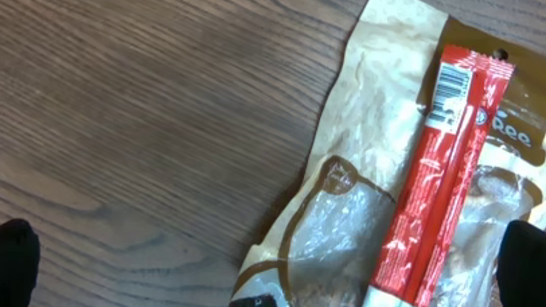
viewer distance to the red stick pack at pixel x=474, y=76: 21 cm.
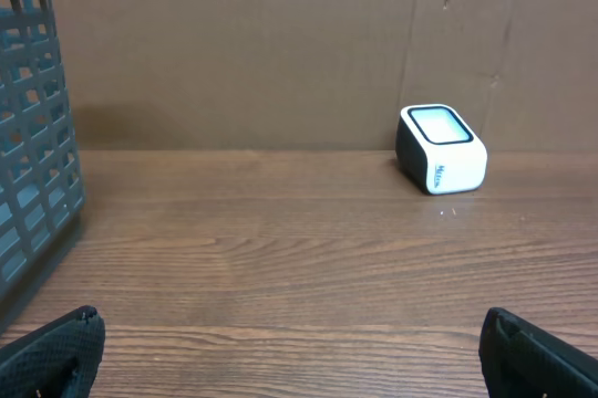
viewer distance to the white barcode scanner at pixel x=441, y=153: 46 cm.
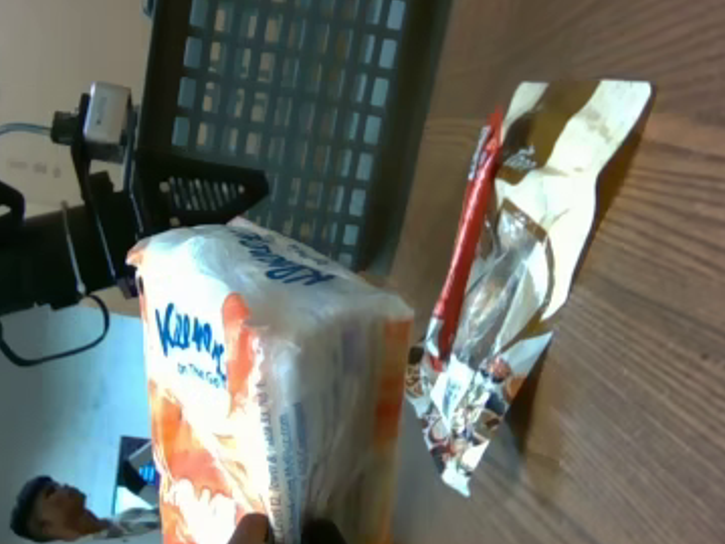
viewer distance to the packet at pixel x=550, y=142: 34 cm.
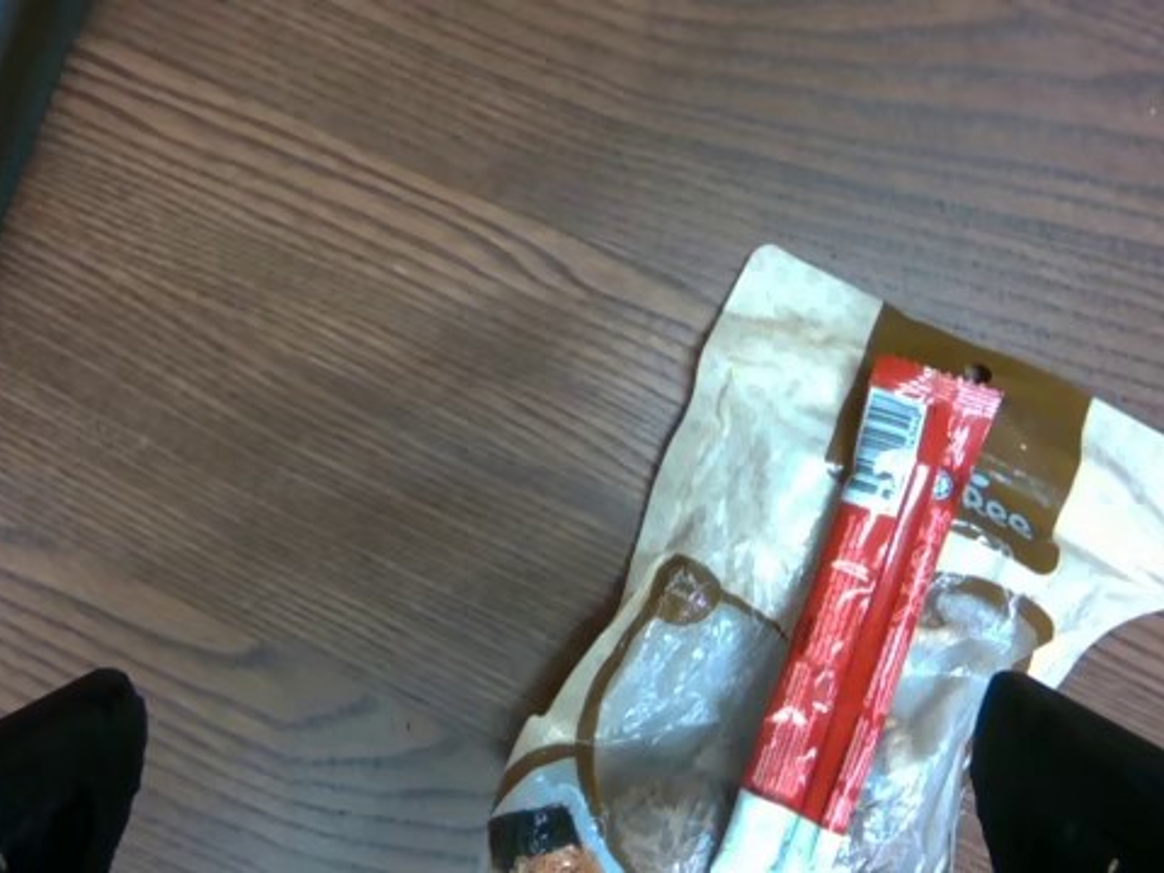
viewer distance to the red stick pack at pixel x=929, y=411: 21 cm.
